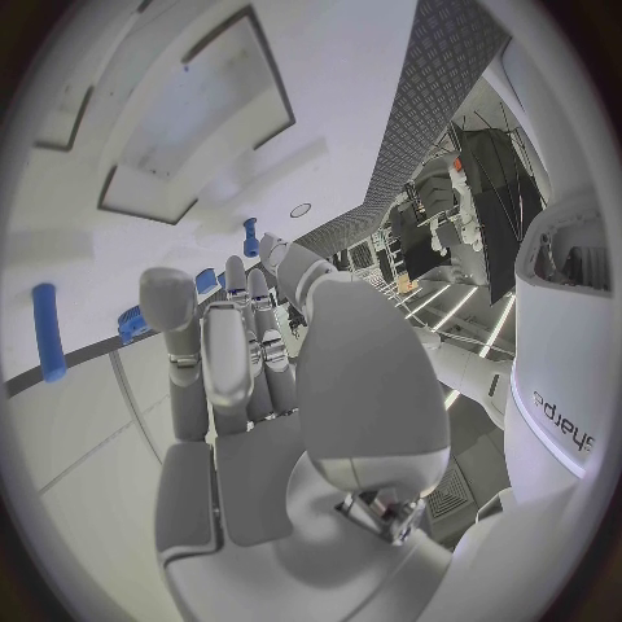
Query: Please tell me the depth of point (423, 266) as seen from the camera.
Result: Around 122.5 in.
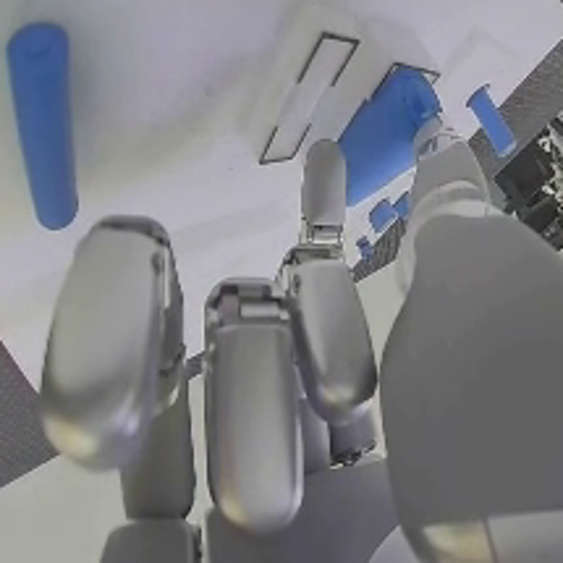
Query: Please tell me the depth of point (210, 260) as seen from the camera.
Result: Around 8.7 in.
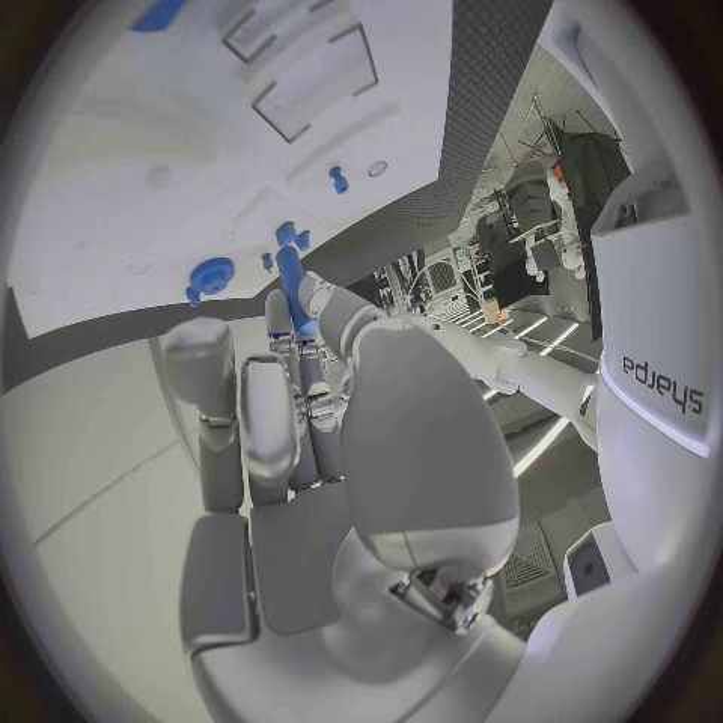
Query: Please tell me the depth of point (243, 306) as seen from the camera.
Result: Around 16.7 in.
